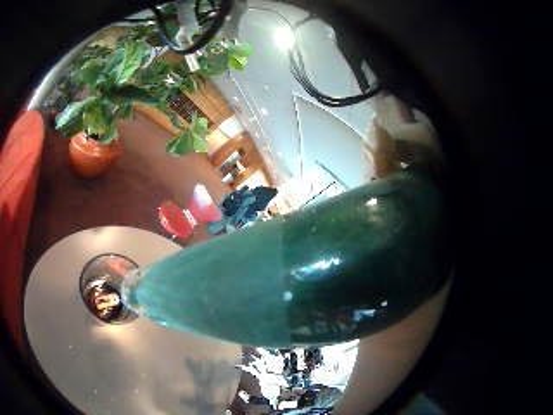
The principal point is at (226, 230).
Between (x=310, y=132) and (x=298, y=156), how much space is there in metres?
1.392

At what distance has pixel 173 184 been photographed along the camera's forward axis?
2566 mm

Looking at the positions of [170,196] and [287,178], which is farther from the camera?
[287,178]

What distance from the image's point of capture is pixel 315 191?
3.862 metres

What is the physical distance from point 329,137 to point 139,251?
314.6 centimetres

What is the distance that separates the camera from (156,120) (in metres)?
3.936

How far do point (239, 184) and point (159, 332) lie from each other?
6.564 m

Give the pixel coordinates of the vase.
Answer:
(108, 291)

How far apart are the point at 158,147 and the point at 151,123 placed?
2.198m

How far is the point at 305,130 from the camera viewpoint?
2119 mm

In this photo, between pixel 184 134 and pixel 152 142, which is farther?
pixel 152 142

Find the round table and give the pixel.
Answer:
(87, 346)

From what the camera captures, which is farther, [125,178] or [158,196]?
[158,196]

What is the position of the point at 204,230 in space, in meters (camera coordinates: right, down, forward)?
(-0.404, 0.013, 2.519)

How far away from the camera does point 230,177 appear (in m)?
6.278

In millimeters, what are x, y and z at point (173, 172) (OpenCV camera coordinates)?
(-1262, -1425, 2872)

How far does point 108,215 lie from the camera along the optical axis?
107.0 centimetres

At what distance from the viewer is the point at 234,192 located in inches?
97.79

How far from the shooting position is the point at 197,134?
140.0cm

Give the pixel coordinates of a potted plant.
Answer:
(104, 104)
